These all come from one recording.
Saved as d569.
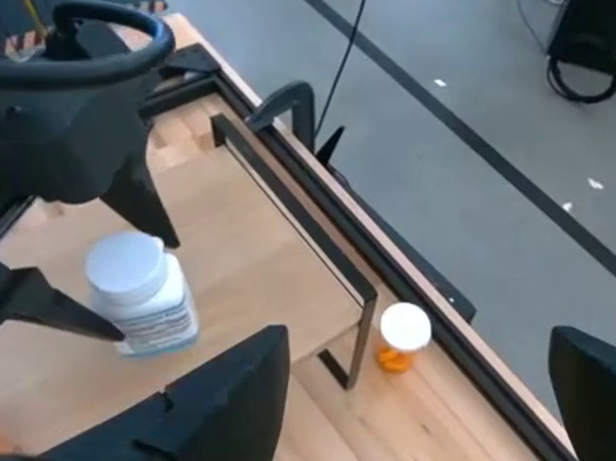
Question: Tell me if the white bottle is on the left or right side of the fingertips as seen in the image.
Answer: Left

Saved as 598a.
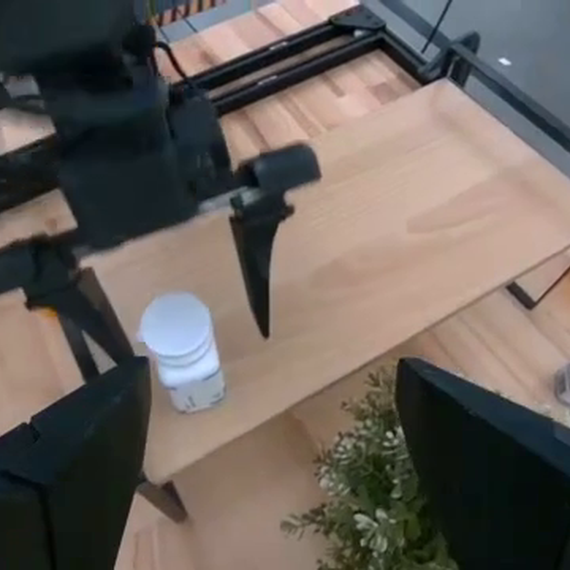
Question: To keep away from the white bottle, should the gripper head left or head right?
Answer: Right

